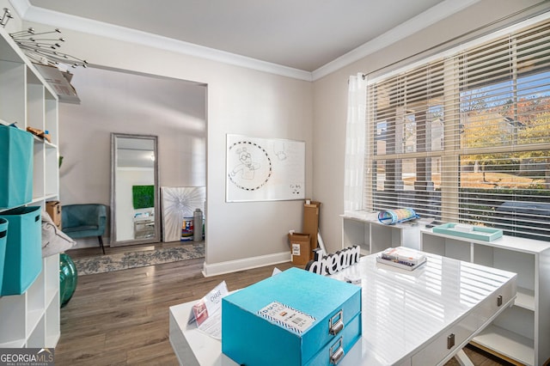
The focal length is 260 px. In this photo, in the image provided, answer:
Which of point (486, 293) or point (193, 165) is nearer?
point (486, 293)

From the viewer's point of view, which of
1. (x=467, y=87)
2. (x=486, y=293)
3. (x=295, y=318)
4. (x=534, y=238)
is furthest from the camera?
(x=467, y=87)

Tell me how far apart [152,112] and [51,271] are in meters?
3.65

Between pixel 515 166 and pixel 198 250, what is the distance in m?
3.88

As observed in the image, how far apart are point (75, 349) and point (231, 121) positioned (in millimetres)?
2505

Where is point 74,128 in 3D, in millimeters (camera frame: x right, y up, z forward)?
(-3312, 901, 4367)

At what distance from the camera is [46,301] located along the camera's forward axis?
1.69 metres

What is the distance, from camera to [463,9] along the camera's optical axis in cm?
207

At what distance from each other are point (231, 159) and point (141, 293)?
1.72m

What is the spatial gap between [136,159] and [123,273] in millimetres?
2176

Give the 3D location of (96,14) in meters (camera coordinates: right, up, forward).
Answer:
(-1.59, 1.51, 2.36)

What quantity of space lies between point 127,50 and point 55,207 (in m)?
1.75

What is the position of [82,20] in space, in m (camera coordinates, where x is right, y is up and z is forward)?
(-1.77, 1.50, 2.43)

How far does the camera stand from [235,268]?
328 cm

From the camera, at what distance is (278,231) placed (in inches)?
141

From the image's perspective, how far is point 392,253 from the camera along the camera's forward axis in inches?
57.2

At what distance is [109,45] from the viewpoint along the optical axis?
259cm

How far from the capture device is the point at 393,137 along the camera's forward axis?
105 inches

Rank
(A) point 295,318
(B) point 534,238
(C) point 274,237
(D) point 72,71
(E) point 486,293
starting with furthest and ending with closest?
(D) point 72,71, (C) point 274,237, (B) point 534,238, (E) point 486,293, (A) point 295,318

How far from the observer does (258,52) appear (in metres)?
3.10

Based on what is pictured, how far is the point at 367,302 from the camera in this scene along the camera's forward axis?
0.98m

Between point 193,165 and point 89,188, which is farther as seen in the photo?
point 193,165

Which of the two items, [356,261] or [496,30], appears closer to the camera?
[356,261]
